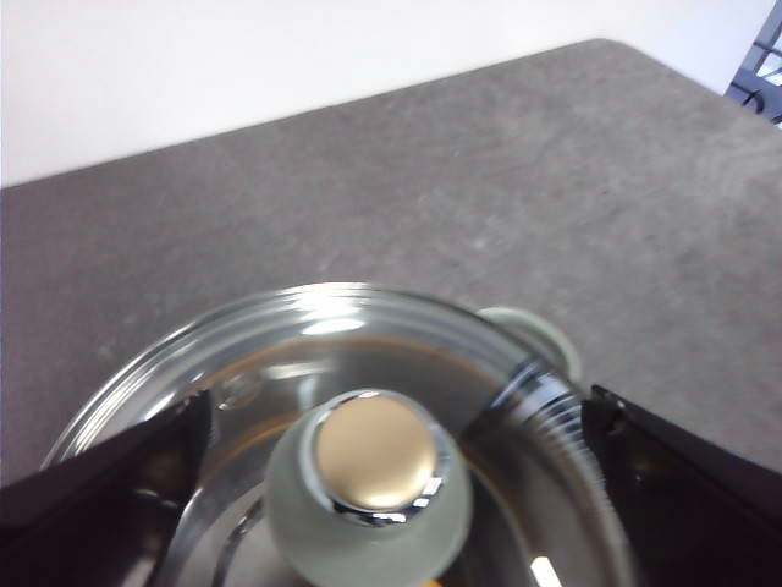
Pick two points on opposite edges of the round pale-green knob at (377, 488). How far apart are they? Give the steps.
Physical size ≈ 7.1 cm
Edge pixels: (268, 488), (471, 488)
Size in the image = 471 - 268 = 203 px
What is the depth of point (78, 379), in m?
0.399
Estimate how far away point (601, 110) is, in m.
0.757
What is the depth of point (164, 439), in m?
0.107
